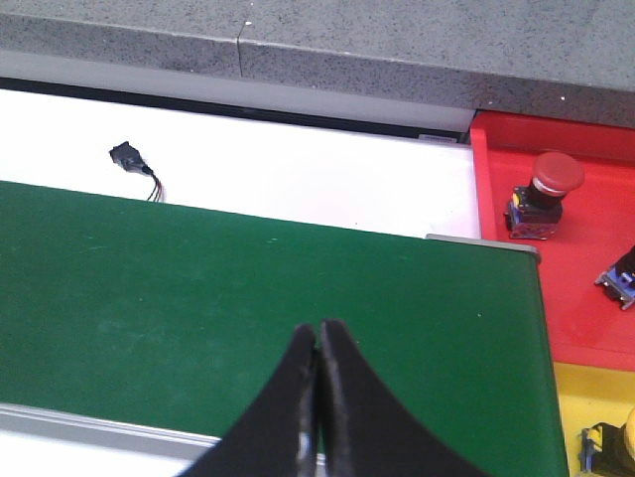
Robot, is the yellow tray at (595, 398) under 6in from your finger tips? No.
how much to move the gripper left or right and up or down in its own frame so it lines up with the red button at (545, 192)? Right: 6.8in; down: 1.3in.
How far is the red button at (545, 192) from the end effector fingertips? 12.2in.
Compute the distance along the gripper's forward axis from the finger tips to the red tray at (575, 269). 10.2in.
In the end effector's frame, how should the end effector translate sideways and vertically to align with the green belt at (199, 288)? Left: 2.9in; down: 2.8in.
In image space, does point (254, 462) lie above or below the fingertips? Below.
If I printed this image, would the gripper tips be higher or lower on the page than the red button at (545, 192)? Lower.
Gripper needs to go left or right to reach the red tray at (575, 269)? Right.
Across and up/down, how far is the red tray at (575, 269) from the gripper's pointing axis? Right: 8.3in; down: 4.0in.
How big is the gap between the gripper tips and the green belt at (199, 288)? 8.0in.
